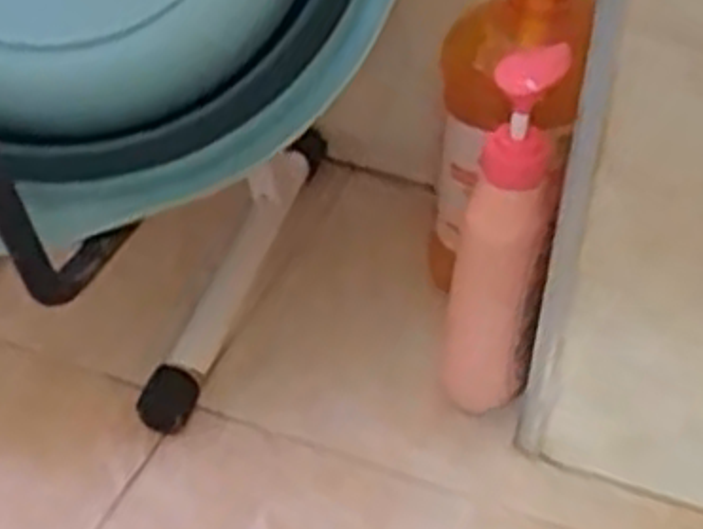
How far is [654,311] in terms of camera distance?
62.3cm

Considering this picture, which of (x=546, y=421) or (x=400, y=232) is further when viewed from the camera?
(x=400, y=232)

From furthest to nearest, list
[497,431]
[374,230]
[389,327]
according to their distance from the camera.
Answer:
[374,230] > [389,327] > [497,431]

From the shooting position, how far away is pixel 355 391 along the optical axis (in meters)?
0.75

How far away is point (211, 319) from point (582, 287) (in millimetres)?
286

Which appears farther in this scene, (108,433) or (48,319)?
(48,319)

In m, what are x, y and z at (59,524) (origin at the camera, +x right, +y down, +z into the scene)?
(-0.164, 0.146, 0.668)

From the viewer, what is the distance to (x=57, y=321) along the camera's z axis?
80.7 cm

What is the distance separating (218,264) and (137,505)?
0.714 feet

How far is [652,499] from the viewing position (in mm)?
682

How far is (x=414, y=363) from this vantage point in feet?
2.52

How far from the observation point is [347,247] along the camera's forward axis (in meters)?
0.88

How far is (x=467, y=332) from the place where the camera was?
0.71 meters

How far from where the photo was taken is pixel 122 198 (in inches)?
26.11

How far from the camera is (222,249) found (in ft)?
2.79

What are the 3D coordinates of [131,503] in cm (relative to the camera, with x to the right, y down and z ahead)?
(-12.6, 13.6, 68.1)

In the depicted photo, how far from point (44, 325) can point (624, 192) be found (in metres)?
0.41

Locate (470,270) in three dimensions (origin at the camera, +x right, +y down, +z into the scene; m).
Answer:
(0.069, 0.003, 0.686)

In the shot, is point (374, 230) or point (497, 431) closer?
point (497, 431)

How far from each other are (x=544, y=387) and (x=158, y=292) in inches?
11.46

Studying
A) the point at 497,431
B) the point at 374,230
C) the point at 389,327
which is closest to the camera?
the point at 497,431

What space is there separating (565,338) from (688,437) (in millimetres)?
88

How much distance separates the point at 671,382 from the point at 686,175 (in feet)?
0.46
